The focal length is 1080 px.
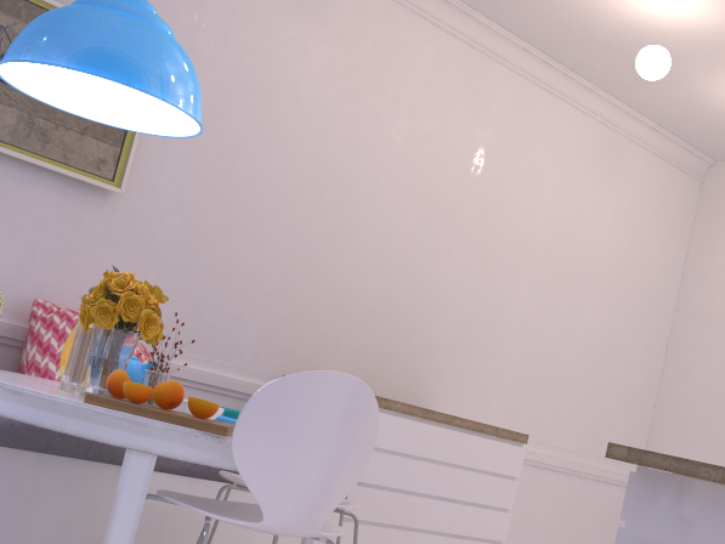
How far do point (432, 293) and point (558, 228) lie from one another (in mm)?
1046

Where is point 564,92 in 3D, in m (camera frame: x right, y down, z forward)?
(1.17, -1.03, 6.22)

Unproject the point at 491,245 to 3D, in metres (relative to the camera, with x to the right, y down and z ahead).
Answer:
(0.71, -0.14, 5.93)

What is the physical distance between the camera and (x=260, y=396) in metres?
2.55

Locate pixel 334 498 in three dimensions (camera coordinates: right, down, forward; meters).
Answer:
(-0.07, 0.57, 2.70)

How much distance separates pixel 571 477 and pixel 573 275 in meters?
1.24

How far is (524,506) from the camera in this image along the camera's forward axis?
6.22 metres

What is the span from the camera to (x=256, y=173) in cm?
494

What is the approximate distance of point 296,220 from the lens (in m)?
5.09

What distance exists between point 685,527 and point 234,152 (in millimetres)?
2710

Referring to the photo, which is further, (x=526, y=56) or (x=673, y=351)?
(x=673, y=351)

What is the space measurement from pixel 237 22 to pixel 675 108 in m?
2.85

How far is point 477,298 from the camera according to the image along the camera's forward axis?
19.3 ft

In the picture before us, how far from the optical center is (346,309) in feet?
17.4

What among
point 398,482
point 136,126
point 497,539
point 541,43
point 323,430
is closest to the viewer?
point 323,430

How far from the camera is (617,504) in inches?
267

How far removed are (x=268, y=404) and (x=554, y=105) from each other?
408 centimetres

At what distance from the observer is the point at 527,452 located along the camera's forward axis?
6.19 meters

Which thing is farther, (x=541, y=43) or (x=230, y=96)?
(x=541, y=43)

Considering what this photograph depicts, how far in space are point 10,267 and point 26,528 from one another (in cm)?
113

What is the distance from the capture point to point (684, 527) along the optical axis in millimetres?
2955

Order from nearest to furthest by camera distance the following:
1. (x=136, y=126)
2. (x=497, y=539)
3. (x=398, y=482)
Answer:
(x=136, y=126) < (x=398, y=482) < (x=497, y=539)

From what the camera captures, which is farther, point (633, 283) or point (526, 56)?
point (633, 283)
